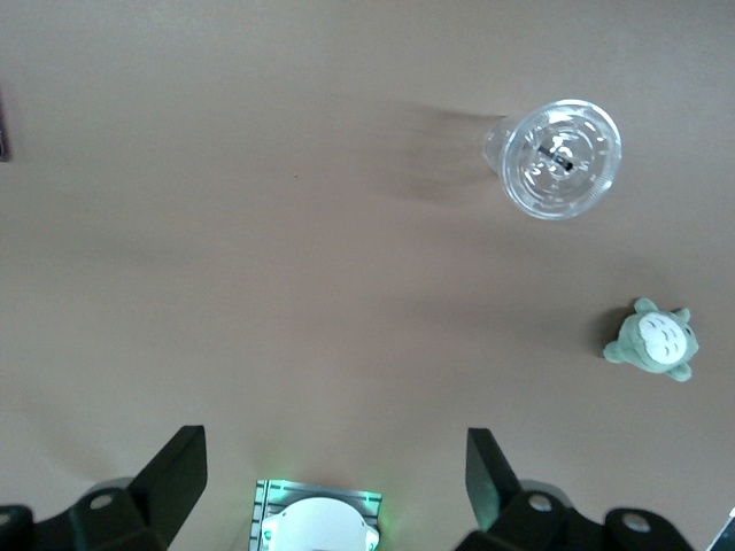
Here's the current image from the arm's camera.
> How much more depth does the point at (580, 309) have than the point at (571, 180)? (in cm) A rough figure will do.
About 20 cm.
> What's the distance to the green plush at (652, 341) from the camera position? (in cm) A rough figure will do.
About 53 cm.
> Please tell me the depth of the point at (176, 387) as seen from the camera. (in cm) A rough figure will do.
About 61 cm.
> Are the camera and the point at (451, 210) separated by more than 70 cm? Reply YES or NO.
NO.
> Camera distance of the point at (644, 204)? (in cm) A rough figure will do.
About 53 cm.
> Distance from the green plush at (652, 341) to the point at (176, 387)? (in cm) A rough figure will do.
About 62 cm.
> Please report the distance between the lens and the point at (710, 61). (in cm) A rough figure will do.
About 47 cm.
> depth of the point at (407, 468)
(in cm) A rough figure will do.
About 68 cm.
